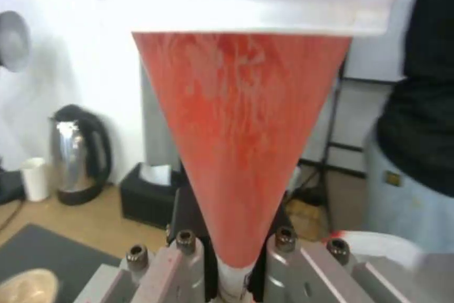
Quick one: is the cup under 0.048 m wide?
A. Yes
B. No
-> B
